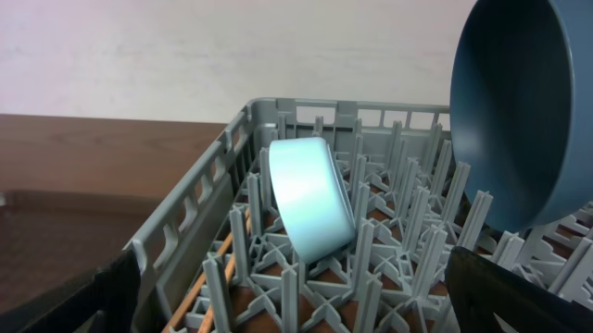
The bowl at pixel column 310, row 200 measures 6 cm across.
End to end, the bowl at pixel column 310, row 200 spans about 10 cm.
